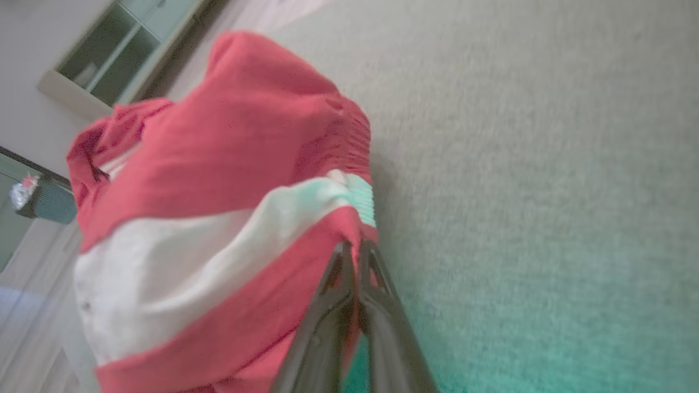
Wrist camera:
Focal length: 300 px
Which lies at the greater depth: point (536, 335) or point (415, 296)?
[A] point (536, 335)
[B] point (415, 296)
[B]
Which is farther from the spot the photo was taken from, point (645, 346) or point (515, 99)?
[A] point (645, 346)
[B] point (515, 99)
[B]
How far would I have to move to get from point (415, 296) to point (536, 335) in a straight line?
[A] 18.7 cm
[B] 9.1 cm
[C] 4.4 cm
[C]
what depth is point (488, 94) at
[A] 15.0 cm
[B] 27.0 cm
[A]
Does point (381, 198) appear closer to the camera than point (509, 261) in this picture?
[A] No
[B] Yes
[A]
